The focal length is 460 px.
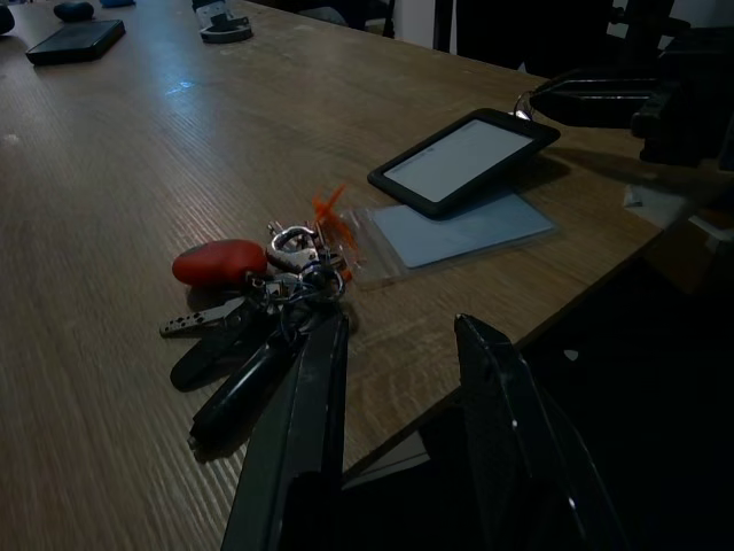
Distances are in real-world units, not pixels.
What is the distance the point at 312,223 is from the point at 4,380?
0.508 feet

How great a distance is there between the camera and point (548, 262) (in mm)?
230

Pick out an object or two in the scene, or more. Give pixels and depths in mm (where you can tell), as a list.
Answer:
- clear plastic card sleeve (459,227)
- red oval fob (218,262): 209 mm

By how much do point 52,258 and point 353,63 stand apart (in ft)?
1.188

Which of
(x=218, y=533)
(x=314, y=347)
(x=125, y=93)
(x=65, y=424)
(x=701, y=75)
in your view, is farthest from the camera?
(x=125, y=93)

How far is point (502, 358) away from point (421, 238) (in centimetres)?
16.3

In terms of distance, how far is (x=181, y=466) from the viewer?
155 mm

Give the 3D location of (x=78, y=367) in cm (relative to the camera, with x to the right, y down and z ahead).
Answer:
(-12.1, 3.8, 18.9)

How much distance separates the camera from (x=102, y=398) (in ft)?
0.582

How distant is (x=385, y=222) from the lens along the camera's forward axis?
0.260 meters

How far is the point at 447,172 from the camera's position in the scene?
0.942ft

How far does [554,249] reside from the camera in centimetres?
23.8

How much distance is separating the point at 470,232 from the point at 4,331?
0.759 feet

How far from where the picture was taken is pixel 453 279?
0.222 m

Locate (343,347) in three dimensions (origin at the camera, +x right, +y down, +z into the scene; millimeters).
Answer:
(-6, 15, 95)

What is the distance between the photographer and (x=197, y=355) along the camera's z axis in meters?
0.185

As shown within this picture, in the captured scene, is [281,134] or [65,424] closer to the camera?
[65,424]

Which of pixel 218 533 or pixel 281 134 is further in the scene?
pixel 281 134
